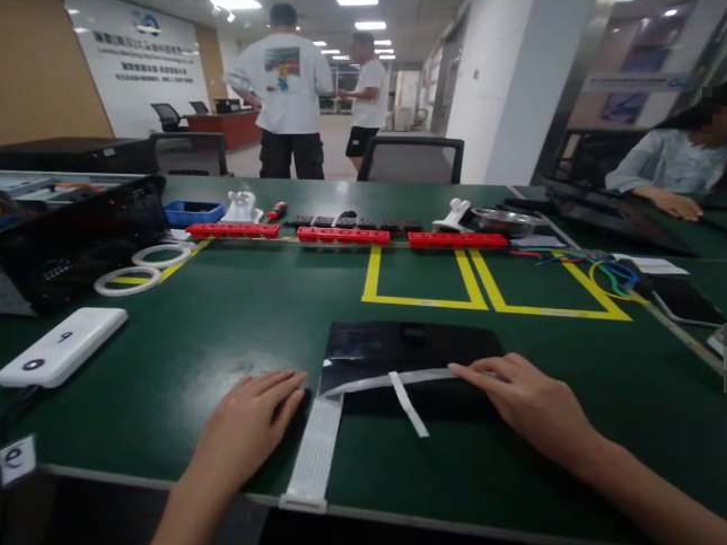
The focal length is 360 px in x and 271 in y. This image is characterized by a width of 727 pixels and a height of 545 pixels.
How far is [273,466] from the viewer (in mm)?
335

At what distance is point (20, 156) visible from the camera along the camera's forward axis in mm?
1003

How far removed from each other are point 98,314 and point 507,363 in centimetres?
50.8

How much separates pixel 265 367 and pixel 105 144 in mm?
1204

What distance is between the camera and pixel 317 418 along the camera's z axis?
1.221 feet

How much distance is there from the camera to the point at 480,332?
492 mm

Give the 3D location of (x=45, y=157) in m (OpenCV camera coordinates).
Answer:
(-0.978, -0.471, 1.015)

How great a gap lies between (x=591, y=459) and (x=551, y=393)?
0.063 meters

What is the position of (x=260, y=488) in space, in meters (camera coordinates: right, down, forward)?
(-0.087, 0.239, 0.319)

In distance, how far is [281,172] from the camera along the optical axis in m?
2.905

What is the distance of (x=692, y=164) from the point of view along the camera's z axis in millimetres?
1332

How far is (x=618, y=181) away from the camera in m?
1.299

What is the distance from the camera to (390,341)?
0.483 m

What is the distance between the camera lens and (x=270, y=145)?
102.83 inches

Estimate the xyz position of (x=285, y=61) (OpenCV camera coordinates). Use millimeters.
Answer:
(-504, -1812, 2167)
